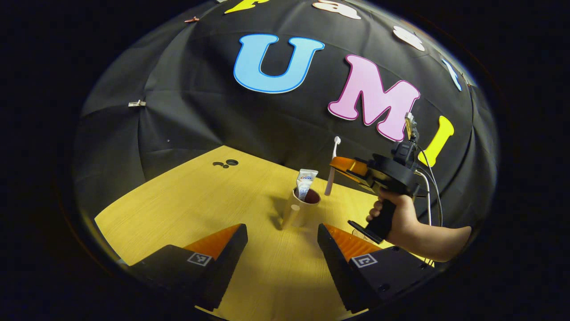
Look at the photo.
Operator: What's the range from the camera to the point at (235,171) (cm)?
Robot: 50.1
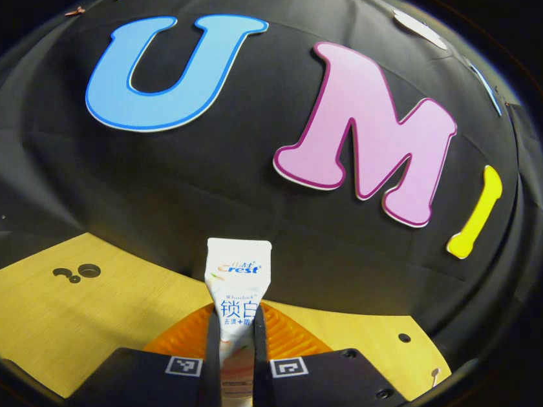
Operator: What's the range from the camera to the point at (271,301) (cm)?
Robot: 42.9
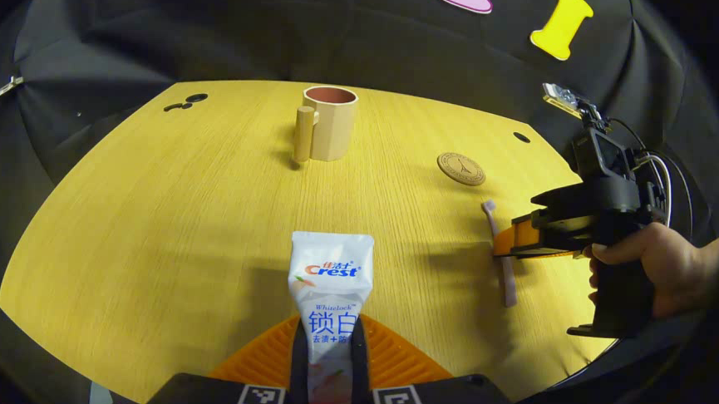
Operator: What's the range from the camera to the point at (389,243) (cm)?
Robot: 28.9
